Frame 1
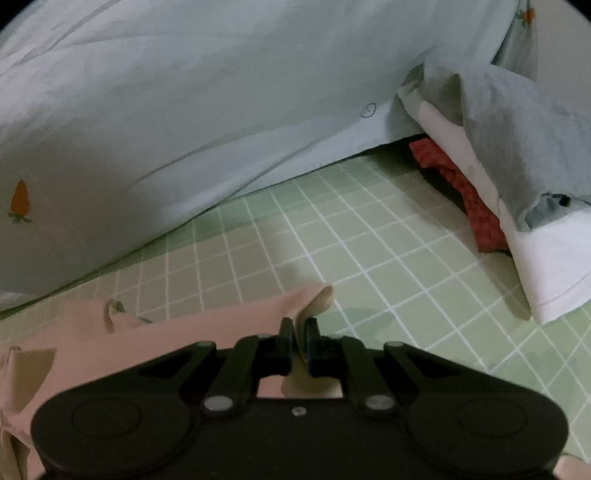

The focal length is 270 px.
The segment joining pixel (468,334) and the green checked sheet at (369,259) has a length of 11.8 cm.
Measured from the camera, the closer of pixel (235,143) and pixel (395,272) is pixel (395,272).
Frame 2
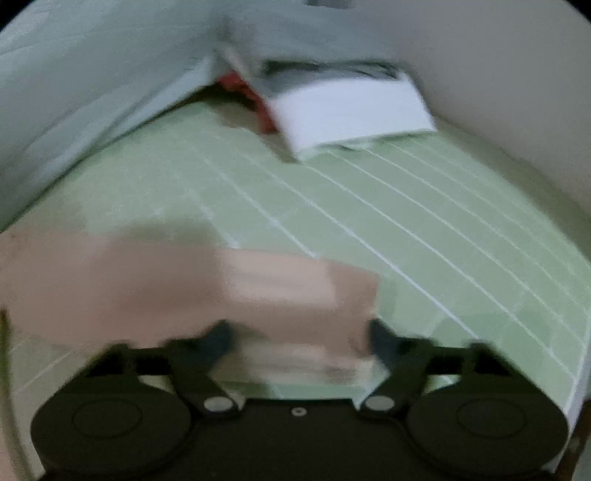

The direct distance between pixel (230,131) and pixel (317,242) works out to 22.9 cm.
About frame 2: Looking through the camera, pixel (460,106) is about 35.7 cm away.
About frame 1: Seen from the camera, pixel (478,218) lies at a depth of 24.6 cm.
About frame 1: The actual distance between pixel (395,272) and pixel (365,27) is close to 26.1 cm.
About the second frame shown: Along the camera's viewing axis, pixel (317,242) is 19.2 cm out.
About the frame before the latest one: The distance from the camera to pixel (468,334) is 18.7 cm.
